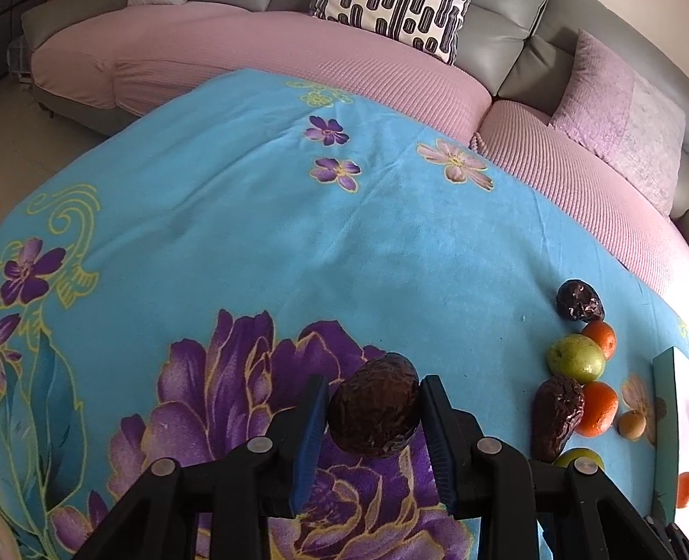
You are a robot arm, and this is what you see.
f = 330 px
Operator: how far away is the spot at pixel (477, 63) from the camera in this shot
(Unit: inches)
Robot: 27.4 inches
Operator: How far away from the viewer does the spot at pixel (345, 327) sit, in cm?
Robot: 17.6 centimetres
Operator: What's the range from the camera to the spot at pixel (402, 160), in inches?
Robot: 11.3 inches
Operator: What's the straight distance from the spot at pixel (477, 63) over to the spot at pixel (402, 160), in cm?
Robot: 69.6 centimetres
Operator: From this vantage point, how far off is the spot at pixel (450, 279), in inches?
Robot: 8.6 inches
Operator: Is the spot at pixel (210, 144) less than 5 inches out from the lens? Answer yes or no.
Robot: No
